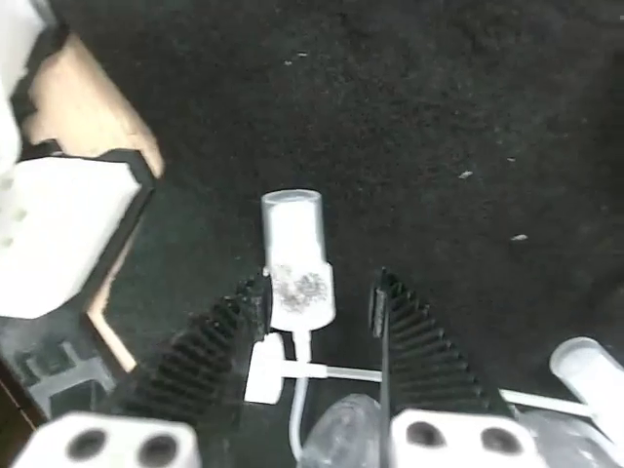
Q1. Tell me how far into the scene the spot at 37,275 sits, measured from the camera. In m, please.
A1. The spot at 37,275 sits about 0.145 m away.

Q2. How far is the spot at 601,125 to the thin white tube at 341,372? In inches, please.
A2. I'd say 4.7 in.

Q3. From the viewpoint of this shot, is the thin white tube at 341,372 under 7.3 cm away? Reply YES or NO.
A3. NO

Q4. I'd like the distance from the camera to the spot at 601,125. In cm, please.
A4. Around 13.8 cm.

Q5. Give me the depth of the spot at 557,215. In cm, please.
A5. I'd say 14.6 cm.

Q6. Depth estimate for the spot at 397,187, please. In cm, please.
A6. Around 14.6 cm.

